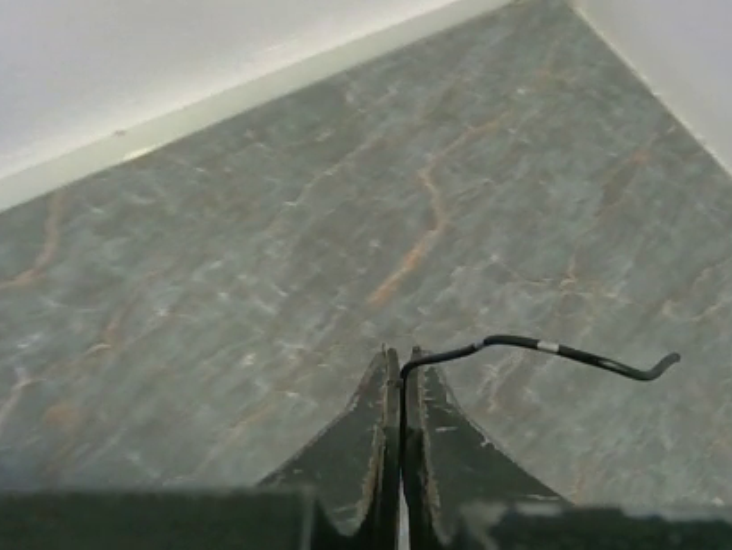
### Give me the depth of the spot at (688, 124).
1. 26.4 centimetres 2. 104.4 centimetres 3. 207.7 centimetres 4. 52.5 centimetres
4

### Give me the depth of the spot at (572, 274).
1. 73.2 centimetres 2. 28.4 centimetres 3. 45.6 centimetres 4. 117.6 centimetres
3

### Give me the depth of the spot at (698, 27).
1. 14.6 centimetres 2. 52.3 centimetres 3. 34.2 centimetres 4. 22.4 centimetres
2

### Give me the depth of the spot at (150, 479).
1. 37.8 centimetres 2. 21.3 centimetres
1

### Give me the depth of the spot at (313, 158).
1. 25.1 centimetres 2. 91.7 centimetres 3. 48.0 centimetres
3

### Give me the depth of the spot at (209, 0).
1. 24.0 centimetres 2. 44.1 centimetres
2

